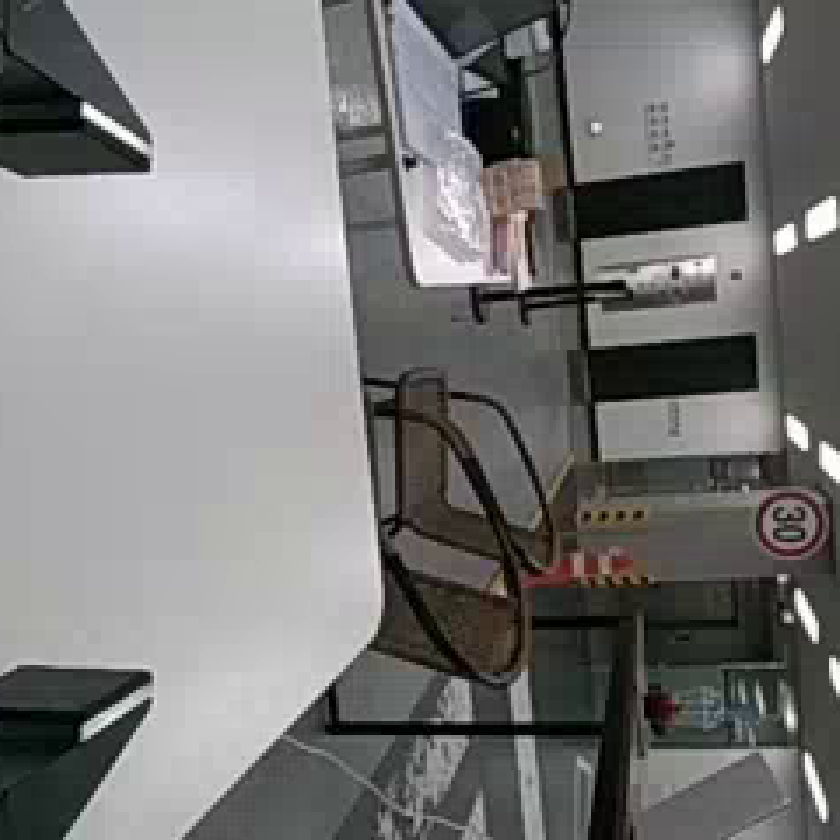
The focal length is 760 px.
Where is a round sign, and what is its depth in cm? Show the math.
Pixel: (796, 526)
Edges: (757, 526), (827, 526)
Apparent size = 827 - 757 = 70 px
True size ≈ 42.5 cm
Depth = focal length · true size / apparent size = 760 · 42.5 / 70 = 461.4 cm
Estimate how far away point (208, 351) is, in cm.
44.1
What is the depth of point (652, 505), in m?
8.213
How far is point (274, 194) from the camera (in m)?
0.532
